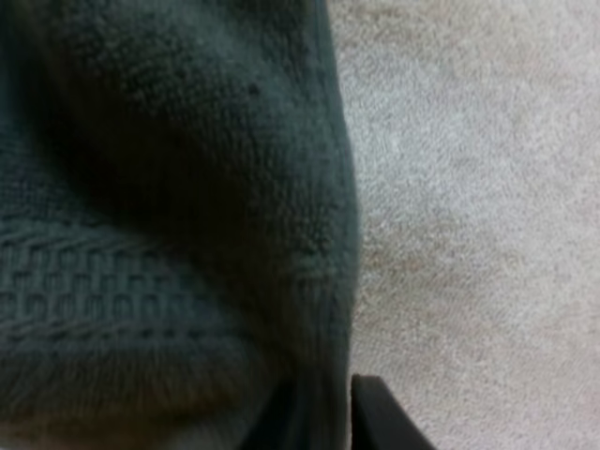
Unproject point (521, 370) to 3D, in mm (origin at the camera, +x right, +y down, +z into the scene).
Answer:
(103, 66, 276)

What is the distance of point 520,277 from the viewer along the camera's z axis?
0.27 m

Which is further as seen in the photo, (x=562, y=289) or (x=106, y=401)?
(x=562, y=289)

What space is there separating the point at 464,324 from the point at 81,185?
7.07 inches

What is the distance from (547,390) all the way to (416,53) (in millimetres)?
176

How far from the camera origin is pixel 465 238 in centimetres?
25.3

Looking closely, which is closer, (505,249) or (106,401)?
(106,401)

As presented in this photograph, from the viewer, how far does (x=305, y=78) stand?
0.15m

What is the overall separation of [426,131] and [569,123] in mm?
78

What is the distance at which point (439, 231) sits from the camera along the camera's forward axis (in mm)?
248

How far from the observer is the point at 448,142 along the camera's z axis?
0.24 metres

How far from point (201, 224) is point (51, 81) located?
4.9cm

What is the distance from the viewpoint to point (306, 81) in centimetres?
15.4

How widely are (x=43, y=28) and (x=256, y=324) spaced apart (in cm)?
8.6

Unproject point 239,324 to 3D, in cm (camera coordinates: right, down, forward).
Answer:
(-1.7, 2.4, 14.9)

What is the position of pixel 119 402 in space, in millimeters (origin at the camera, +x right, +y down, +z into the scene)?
(-46, 41, 141)

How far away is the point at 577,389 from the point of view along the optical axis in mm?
292

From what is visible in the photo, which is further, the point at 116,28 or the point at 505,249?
the point at 505,249

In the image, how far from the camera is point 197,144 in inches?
5.50

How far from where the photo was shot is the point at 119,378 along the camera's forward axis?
0.453 ft

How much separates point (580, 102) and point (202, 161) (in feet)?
0.67
